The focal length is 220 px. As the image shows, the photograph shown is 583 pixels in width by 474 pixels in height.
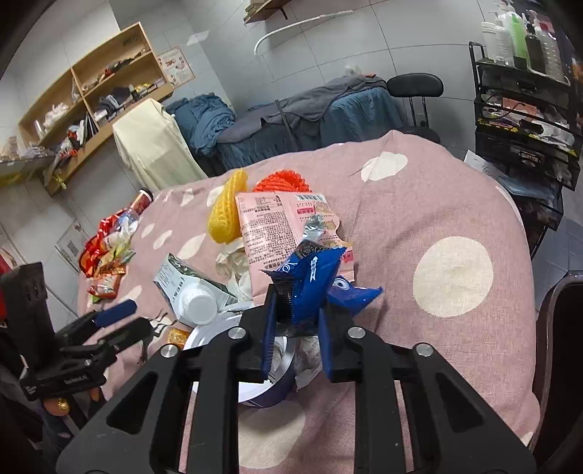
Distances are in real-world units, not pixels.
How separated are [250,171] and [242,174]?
0.800 feet

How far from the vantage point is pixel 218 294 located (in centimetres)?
18.3

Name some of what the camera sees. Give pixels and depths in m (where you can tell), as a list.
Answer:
- black shelf rack (524,109)
- blue snack wrapper (309,280): 0.101 m
- red can (142,200): 0.835 m
- pink packet (273,226): 0.209 m

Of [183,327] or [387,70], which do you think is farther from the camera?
[387,70]

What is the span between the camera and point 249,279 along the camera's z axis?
0.202 m

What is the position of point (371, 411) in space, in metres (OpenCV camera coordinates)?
(0.020, 0.046, 0.043)

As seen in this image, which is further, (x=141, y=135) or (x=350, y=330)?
(x=141, y=135)

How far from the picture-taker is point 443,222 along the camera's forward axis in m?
0.167

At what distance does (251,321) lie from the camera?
0.088m

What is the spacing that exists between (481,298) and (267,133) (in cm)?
107.3

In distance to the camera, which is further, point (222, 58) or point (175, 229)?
point (222, 58)

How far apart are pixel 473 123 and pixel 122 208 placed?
2.693 m

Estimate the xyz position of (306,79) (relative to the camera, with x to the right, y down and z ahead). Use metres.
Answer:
(0.079, -1.213, 1.436)

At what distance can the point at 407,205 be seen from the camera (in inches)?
7.85

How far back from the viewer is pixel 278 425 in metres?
0.120

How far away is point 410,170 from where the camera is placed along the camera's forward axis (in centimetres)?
23.2

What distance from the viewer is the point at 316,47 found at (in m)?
1.131

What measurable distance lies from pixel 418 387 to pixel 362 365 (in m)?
0.021
